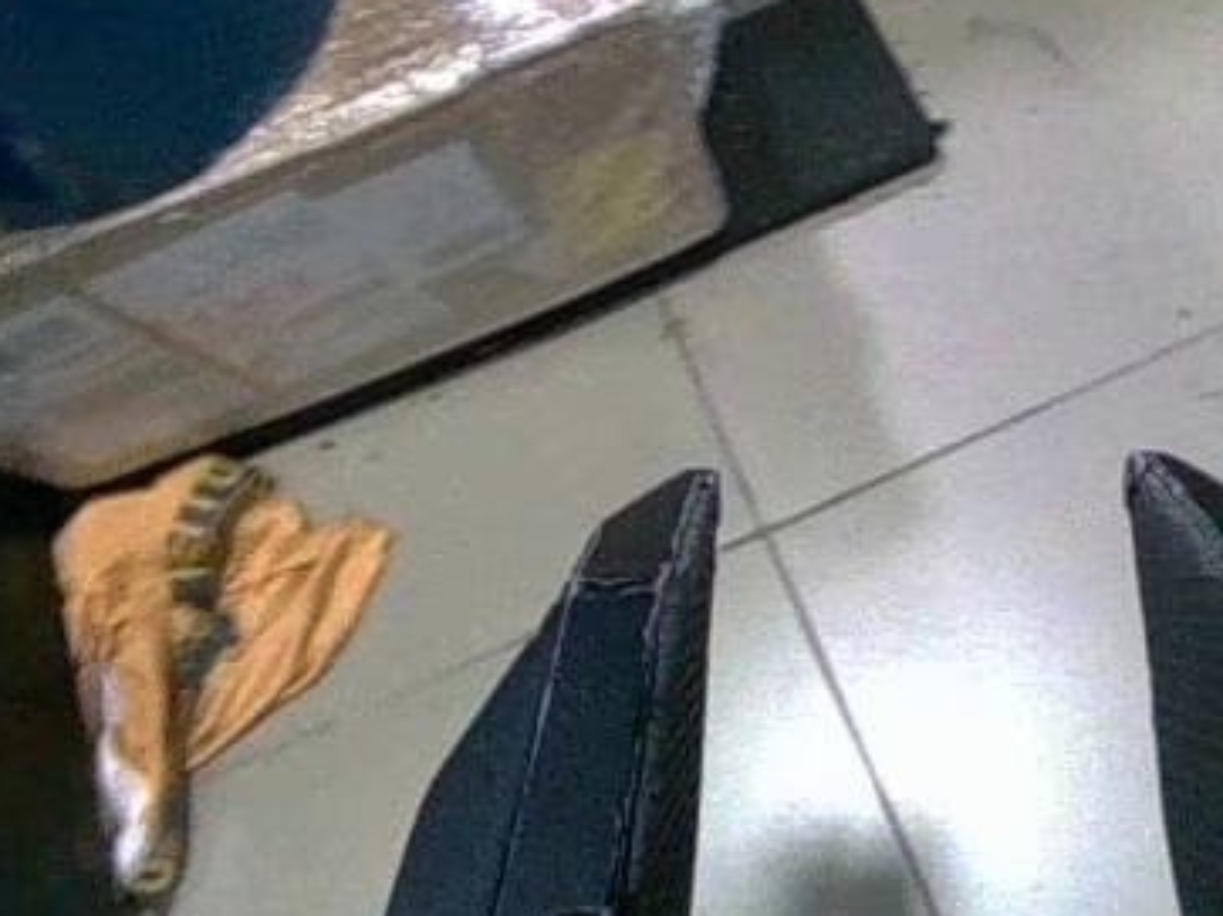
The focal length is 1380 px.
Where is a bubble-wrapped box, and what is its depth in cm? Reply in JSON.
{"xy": [481, 153], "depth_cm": 56.9}
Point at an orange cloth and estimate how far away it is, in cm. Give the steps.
Position in the image: (211, 599)
Edge pixels: (59, 575), (258, 715)
Size in pixels = sqrt((258 - 59)^2 + (715 - 575)^2) = 243 px
Real size: about 12.5 cm
Distance = focal length * real size / size in pixels = 1380 * 12.5 / 243 = 71.0 cm
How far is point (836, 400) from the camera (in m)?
0.750
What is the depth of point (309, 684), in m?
0.716
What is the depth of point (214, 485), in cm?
71.6
